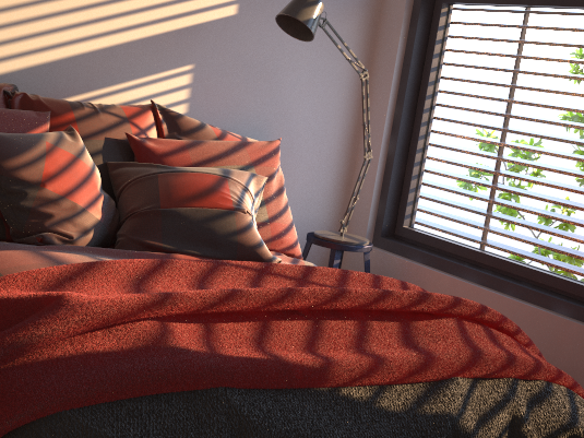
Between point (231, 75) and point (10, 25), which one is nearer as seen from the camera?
point (10, 25)

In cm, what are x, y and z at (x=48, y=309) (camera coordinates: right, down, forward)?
(-61, 23, 242)

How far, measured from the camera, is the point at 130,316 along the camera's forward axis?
7.88 feet

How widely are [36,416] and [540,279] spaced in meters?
2.83

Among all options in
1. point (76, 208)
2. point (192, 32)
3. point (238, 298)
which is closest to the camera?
point (238, 298)

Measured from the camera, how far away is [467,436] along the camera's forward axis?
2724mm

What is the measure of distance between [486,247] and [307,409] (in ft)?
8.06

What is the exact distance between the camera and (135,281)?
277 centimetres

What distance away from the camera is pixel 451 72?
4977mm

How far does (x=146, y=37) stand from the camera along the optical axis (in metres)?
4.46

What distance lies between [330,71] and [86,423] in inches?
128

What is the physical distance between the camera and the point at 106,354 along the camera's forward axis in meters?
2.32

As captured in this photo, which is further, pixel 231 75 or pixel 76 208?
pixel 231 75

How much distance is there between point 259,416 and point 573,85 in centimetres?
263

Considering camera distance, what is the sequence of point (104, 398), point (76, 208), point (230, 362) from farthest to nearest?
point (76, 208) > point (230, 362) > point (104, 398)

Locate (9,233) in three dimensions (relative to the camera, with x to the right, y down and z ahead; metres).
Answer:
(-1.02, 0.05, 3.46)

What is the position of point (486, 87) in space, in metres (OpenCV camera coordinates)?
(0.95, -0.64, 4.77)

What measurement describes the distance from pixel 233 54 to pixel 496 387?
2.42 meters

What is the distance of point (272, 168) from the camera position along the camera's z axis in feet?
13.9

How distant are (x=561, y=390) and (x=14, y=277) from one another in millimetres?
1718

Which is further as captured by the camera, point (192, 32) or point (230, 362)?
point (192, 32)

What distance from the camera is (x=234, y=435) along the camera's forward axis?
7.53 ft

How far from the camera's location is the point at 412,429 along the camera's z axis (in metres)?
2.61
